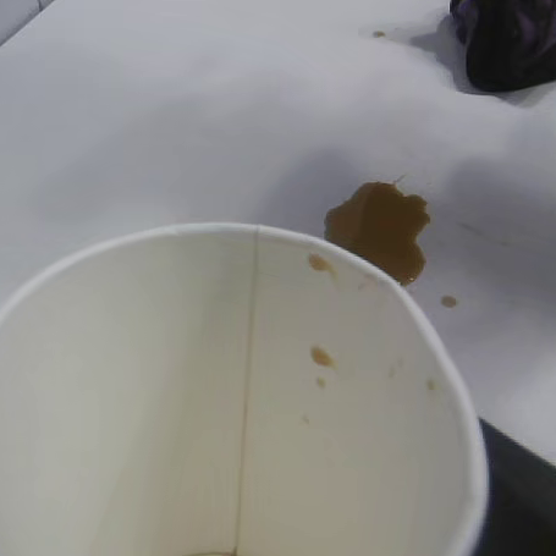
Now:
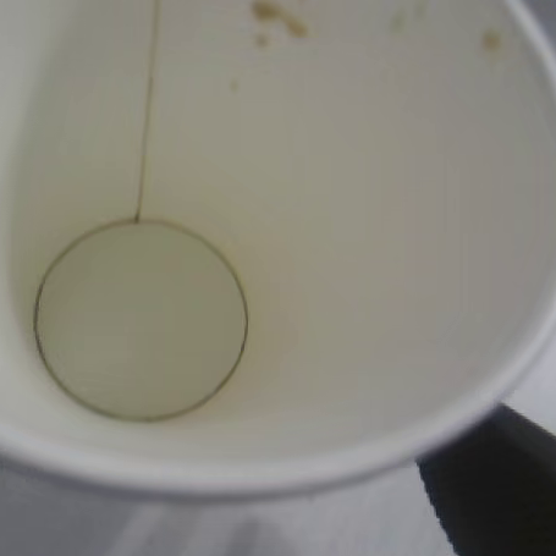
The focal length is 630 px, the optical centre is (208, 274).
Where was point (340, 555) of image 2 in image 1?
out of view
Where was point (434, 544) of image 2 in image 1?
out of view
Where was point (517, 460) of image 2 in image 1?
on the gripper
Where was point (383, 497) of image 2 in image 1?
out of view
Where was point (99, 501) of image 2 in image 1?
out of view
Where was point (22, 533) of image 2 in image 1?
out of view
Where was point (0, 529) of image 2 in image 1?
out of view
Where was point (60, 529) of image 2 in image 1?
out of view
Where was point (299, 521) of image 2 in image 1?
out of view
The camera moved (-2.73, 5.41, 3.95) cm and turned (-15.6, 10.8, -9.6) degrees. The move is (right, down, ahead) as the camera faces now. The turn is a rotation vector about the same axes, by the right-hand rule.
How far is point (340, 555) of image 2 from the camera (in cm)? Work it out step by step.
Same point in image 1: out of view, so can't triangulate
Estimated depth: about 18.5 cm
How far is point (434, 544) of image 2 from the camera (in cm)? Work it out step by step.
Same point in image 1: out of view, so can't triangulate
Estimated depth: about 19.0 cm
